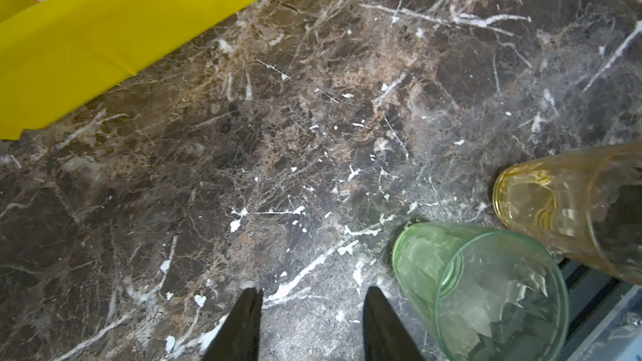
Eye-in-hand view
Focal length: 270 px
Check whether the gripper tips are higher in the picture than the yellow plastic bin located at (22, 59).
no
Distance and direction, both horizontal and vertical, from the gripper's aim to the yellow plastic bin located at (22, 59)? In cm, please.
15.6 to the left; 6.3 up
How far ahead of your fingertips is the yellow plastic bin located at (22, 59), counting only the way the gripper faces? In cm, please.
9.4
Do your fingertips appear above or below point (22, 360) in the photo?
above
